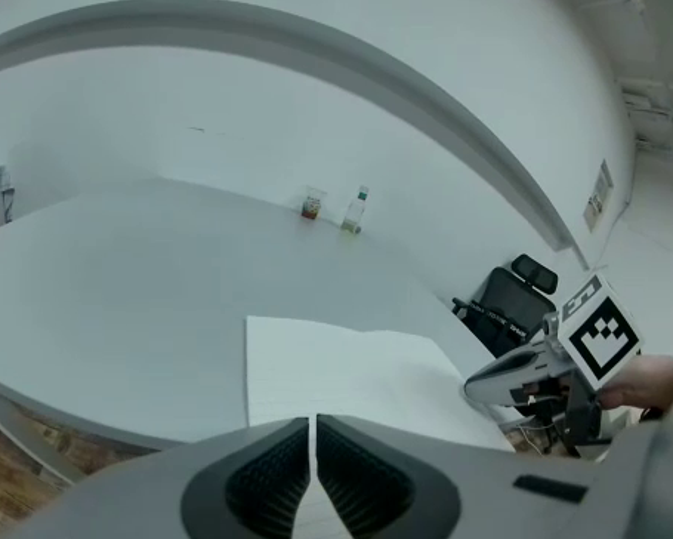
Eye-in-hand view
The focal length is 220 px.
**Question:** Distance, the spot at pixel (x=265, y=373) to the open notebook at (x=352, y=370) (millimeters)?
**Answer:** 94 mm or so.

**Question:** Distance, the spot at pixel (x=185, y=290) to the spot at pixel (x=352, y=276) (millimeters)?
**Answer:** 336 mm or so.

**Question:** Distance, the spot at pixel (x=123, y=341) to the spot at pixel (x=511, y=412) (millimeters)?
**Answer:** 485 mm or so.

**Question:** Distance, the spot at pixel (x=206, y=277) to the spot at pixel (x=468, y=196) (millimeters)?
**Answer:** 1358 mm or so.

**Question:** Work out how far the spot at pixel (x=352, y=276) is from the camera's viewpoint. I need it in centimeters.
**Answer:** I'd say 48.9 cm.

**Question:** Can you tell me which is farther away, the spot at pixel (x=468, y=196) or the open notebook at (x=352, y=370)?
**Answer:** The spot at pixel (x=468, y=196), it's more distant.

